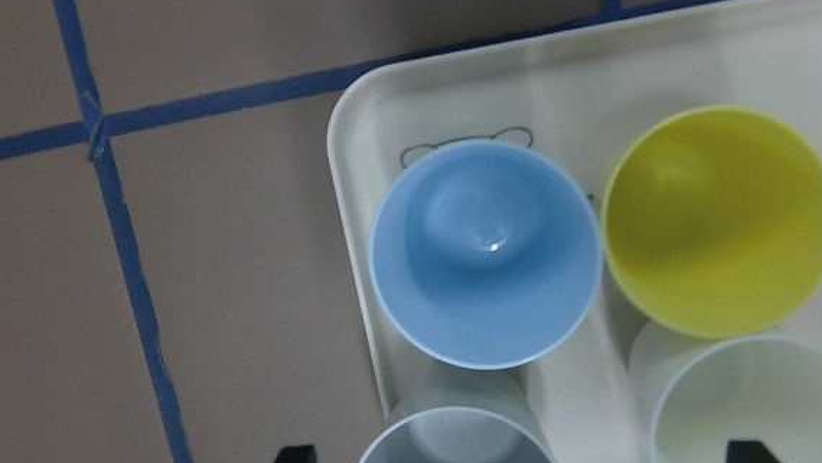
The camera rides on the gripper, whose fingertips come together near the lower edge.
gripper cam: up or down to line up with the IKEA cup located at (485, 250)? up
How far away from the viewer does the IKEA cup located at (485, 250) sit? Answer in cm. 28.2 centimetres
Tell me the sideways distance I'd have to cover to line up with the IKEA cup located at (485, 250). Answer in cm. 0.4 centimetres to the left
